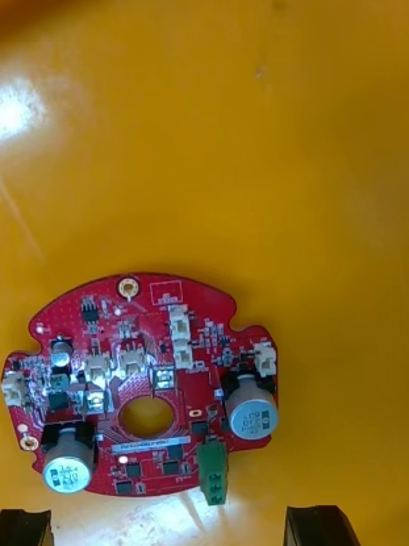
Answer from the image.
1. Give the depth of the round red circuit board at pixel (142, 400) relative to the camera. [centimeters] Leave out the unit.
17.7
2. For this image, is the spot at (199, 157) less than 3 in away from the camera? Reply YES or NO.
NO
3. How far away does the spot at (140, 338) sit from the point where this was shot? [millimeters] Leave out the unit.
164
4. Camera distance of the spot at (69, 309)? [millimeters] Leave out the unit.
157
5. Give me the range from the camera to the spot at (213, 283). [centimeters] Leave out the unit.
17.6
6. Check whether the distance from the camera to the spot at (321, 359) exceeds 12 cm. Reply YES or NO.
YES
